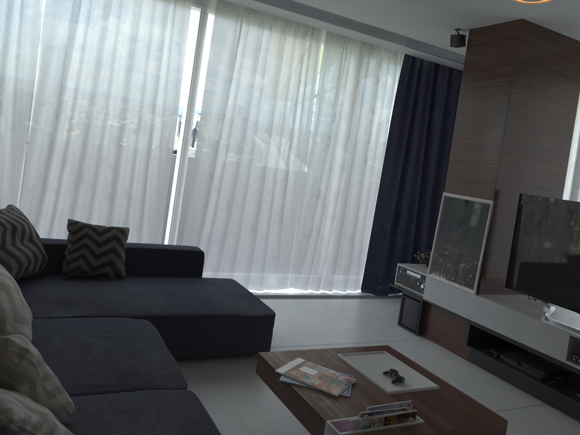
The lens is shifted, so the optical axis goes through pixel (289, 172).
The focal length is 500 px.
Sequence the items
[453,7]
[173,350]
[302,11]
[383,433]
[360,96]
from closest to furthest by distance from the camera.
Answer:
[383,433]
[173,350]
[453,7]
[302,11]
[360,96]

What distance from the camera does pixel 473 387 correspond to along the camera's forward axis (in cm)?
325

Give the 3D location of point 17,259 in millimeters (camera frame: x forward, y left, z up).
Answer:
(2878, 1569, -500)

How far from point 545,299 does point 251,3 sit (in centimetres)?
321

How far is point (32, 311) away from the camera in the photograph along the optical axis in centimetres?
262

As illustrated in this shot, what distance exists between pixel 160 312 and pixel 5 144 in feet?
6.30

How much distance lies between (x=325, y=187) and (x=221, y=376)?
247 cm

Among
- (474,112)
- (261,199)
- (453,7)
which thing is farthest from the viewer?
(261,199)

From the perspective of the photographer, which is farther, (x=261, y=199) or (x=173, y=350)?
(x=261, y=199)

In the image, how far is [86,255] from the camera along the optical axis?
129 inches

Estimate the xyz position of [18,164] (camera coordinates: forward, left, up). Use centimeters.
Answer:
(378, 205, 6)

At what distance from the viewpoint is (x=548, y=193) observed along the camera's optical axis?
396 cm

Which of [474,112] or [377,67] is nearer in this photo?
[474,112]

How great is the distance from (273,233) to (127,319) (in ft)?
7.23

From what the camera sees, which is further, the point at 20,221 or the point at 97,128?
the point at 97,128

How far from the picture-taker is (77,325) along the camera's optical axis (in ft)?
8.15

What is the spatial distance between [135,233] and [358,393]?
8.76 feet

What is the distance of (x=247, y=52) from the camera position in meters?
4.52

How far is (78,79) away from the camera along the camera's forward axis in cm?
390

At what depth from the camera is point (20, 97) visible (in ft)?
12.3

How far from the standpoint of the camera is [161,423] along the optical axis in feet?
5.72

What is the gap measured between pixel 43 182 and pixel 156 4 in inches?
66.3

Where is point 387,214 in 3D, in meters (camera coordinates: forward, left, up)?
(5.33, -1.04, -0.44)
